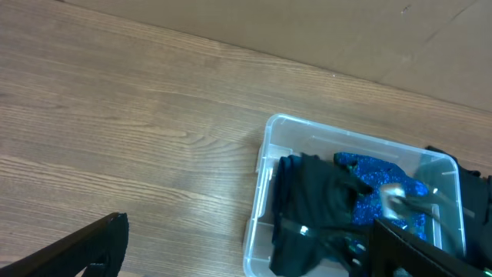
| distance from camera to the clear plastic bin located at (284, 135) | 50.0 cm. |
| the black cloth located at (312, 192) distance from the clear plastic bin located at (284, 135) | 14.8 cm. |
